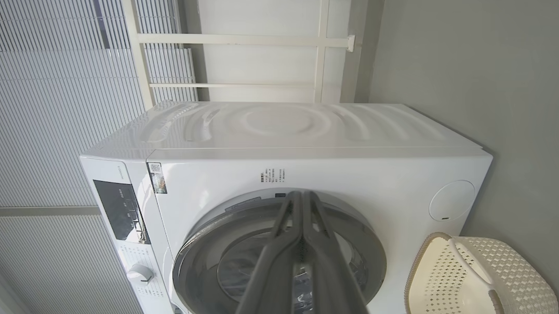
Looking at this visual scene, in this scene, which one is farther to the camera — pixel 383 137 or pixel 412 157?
pixel 383 137

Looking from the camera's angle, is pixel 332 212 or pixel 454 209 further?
pixel 454 209

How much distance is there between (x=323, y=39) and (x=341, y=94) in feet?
0.983

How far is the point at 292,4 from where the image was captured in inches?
50.53

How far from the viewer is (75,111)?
1.416 meters

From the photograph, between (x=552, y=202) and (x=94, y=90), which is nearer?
(x=552, y=202)

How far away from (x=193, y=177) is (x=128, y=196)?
13.7cm

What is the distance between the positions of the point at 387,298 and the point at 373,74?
948 millimetres

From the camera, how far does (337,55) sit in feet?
4.445

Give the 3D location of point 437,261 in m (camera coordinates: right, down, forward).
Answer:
(0.367, 0.243, 0.551)

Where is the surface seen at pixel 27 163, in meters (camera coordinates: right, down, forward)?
(-1.405, 0.035, 1.450)

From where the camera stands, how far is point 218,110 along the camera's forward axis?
31.31 inches

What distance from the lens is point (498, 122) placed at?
51.1 centimetres

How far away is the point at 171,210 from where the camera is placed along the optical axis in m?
0.512

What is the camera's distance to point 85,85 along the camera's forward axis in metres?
1.375

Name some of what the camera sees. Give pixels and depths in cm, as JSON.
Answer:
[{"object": "washing machine", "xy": [327, 167], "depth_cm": 48.9}]

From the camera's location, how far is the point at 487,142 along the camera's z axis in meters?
0.540

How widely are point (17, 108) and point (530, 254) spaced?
6.927 ft
